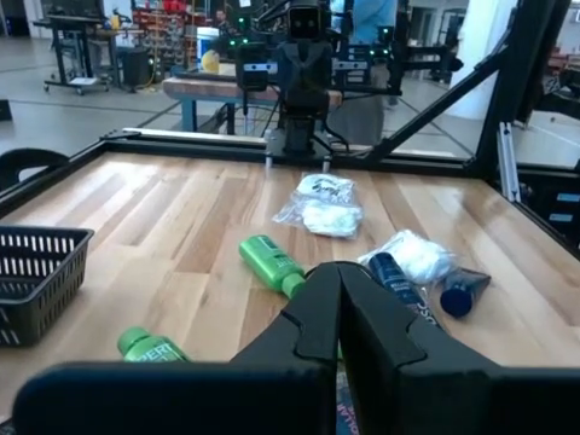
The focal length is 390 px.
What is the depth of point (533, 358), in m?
0.332
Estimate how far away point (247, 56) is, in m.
0.548
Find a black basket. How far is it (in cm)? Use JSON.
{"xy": [0, 270], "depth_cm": 36.9}
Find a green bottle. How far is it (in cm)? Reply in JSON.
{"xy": [277, 270], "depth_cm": 38.2}
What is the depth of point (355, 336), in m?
0.081
